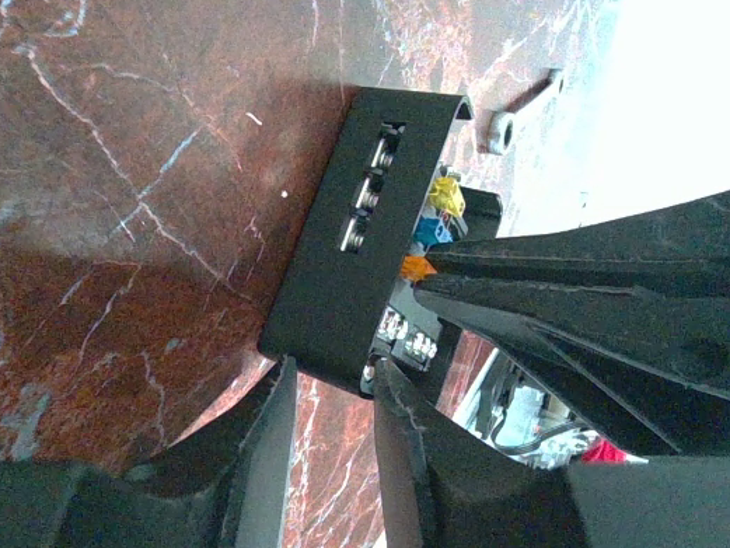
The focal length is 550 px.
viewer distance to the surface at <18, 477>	3.3 cm
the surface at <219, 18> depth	11.1 cm
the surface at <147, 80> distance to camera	9.9 cm
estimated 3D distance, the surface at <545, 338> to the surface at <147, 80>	10.1 cm
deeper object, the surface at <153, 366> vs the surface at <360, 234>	the surface at <360, 234>
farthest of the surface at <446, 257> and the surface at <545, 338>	the surface at <446, 257>
